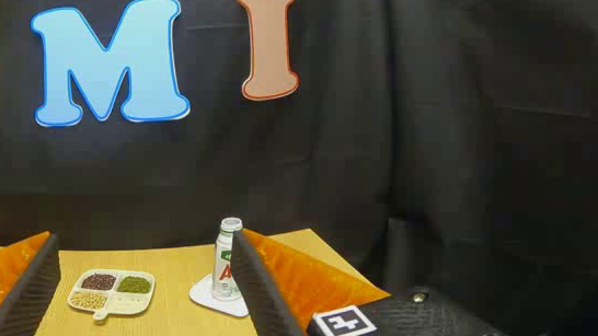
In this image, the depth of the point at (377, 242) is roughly 102.8 centimetres.
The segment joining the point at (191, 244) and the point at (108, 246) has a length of 19.8 centimetres.
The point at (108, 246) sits 74.2 centimetres from the camera.
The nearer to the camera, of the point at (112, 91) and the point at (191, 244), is the point at (112, 91).
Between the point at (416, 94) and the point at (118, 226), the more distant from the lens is the point at (416, 94).
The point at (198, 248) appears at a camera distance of 82.2 centimetres.
